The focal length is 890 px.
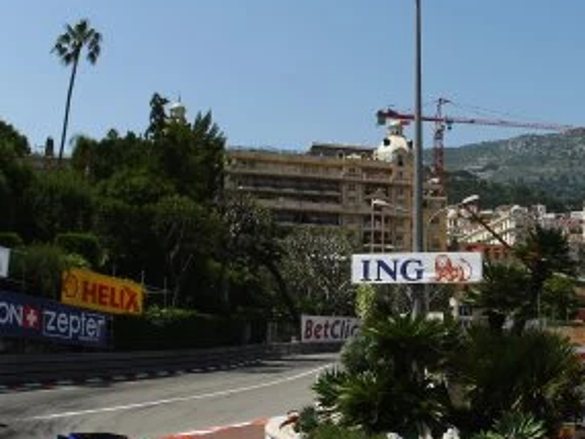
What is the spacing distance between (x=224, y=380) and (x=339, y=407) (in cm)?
2873

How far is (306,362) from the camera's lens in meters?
64.4

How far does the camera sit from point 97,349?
162 feet

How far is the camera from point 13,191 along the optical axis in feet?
200

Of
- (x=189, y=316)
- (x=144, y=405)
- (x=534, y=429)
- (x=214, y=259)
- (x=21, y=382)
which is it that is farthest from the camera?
(x=214, y=259)

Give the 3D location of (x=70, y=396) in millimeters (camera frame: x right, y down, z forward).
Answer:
(-7703, 6271, 32555)

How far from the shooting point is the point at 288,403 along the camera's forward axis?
36.6 m

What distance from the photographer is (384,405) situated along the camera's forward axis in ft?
58.2

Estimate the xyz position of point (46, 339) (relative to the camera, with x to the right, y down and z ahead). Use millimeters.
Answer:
(-11655, 5789, 44567)

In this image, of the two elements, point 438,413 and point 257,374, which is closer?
point 438,413

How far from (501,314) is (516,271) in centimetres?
558

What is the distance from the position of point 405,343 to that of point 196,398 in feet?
62.6

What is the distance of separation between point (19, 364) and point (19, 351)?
220 inches

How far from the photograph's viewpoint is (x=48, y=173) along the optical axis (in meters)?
72.1

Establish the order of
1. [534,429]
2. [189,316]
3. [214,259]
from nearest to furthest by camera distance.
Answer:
[534,429]
[189,316]
[214,259]

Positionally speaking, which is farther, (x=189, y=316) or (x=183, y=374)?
(x=189, y=316)

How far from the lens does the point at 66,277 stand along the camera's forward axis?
4725 centimetres

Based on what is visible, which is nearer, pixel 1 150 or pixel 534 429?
pixel 534 429

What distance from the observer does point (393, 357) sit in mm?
18486

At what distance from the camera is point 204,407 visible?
1309 inches

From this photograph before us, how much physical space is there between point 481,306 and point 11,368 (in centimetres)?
2244

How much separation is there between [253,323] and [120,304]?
22106mm

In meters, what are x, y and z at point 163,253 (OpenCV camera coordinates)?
(-9.33, 2.53, 67.30)
